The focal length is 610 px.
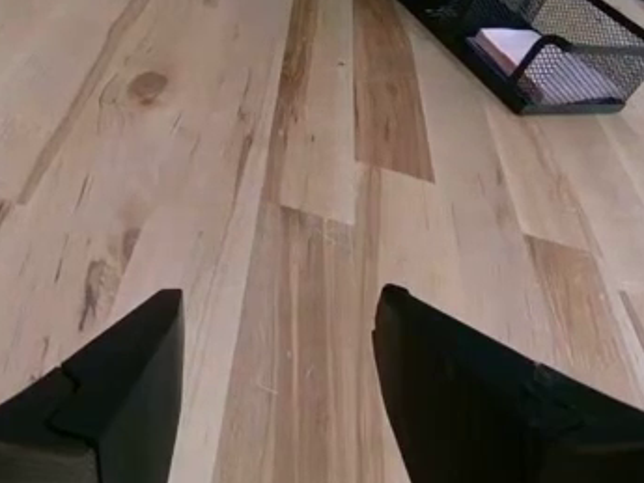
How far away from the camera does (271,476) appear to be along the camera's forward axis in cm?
18.4

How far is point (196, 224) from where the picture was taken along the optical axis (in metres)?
0.241

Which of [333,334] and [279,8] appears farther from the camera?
[279,8]

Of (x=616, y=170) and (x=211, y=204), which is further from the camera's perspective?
(x=616, y=170)

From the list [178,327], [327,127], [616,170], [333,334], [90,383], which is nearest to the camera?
[90,383]

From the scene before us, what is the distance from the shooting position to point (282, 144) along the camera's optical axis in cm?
29.9

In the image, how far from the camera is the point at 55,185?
22.7 cm

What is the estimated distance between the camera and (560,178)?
36.8cm

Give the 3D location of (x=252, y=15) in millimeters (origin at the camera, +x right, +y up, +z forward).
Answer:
(-45, 147, 383)

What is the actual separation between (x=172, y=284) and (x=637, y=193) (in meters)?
0.296

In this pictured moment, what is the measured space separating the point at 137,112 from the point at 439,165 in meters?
0.161

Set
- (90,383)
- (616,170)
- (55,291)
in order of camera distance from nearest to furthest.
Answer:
(90,383) < (55,291) < (616,170)

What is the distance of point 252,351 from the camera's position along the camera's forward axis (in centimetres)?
21.1

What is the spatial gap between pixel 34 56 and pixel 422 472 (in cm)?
27.4

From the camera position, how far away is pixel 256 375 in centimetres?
20.5

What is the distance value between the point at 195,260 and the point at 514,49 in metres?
0.299

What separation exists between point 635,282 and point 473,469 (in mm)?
279

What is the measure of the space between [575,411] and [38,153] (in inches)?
8.94

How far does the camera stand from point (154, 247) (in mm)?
225

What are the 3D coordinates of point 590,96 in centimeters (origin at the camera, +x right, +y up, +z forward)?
(17.6, 9.8, 42.6)

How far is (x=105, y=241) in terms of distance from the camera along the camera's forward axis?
21.8 centimetres

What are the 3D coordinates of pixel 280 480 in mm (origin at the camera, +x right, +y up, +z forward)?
(-13, -71, 184)
